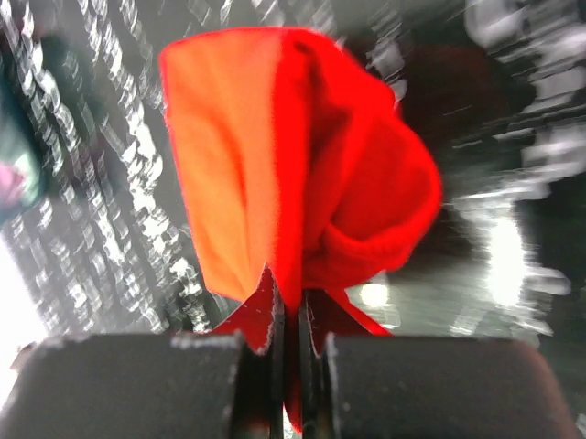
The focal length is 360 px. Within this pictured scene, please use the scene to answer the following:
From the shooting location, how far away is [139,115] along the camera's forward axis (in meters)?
0.336

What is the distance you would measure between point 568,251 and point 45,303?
79.6 cm

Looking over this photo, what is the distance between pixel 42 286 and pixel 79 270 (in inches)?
7.18

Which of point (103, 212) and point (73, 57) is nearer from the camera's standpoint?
point (73, 57)

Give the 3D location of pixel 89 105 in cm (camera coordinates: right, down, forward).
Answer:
(-21.8, -12.4, 37.3)

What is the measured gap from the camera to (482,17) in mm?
176

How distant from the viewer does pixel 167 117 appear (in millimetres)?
317

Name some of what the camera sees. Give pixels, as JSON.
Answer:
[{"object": "red cloth", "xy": [302, 155]}]

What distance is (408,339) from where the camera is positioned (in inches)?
1.32

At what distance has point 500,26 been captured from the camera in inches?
6.84

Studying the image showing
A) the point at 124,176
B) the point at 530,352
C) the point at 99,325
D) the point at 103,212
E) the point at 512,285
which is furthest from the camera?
the point at 99,325

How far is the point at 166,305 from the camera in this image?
436 mm

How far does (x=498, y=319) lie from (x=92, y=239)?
472 millimetres

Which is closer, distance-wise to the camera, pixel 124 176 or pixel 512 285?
pixel 512 285

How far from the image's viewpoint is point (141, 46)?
0.304 m

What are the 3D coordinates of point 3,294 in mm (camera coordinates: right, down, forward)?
(-595, 143, 718)

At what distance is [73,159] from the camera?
1.407 feet

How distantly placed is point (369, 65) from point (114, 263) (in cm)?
40.7
